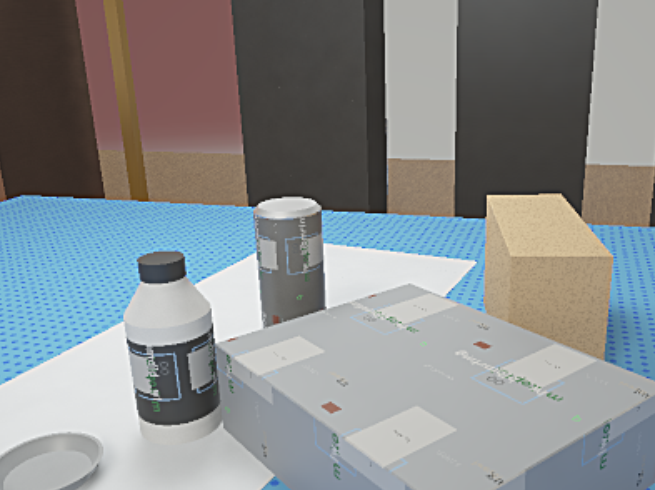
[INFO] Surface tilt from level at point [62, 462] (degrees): 0°
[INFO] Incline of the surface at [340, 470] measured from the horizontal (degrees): 90°
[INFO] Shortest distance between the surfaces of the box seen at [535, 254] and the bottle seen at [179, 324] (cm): 20.8 centimetres
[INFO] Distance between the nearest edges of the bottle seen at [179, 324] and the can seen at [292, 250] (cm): 6.5 centimetres
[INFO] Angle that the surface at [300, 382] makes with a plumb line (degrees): 90°
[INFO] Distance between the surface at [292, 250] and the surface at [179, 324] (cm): 11.5 centimetres
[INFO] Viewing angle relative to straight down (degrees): 73°
